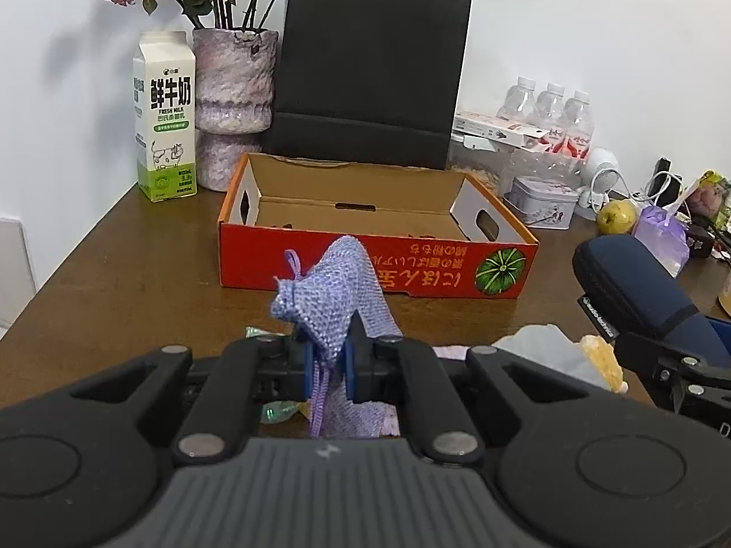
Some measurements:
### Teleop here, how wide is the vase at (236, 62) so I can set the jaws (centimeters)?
Approx. 11.0 cm

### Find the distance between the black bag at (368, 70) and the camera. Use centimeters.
Approx. 56.8 cm

